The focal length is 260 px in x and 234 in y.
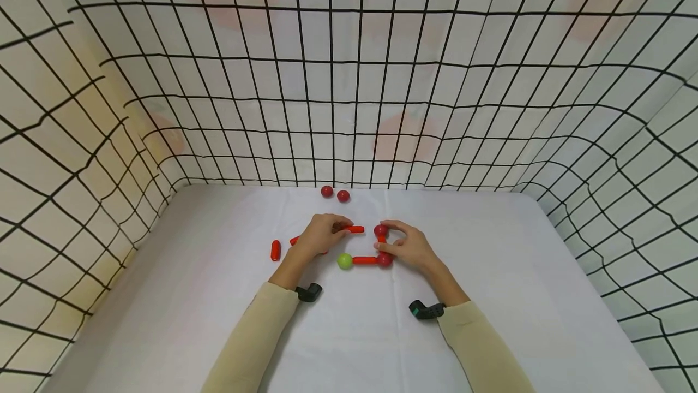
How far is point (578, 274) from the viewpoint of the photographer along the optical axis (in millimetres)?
583

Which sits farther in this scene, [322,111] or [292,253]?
[322,111]

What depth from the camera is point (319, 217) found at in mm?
560

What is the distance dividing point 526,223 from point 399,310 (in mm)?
433

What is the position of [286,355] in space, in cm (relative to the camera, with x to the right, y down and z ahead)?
(-9.6, 29.9, 44.9)

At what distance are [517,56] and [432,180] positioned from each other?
1.118ft

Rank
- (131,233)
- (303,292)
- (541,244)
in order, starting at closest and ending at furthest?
(303,292), (131,233), (541,244)

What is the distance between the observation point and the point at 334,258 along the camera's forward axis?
0.593 meters

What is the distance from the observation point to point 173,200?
2.315ft

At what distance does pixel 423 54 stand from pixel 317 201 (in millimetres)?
438

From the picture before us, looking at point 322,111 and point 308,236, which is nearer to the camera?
point 308,236

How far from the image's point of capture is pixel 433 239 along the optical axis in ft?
2.107

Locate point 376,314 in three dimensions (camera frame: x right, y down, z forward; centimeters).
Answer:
(6.4, 24.8, 50.5)

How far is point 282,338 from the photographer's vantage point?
468 millimetres

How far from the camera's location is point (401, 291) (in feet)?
1.775

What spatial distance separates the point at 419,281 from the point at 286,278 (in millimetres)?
277

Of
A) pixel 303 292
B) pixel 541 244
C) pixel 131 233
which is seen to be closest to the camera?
pixel 303 292

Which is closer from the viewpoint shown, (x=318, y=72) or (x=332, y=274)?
(x=318, y=72)

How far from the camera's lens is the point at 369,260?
1.890 ft

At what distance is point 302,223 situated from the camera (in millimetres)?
658

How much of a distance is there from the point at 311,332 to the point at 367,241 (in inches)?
9.89

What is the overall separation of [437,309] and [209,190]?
25.62 inches

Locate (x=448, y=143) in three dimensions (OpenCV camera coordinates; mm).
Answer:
(248, -141, 619)
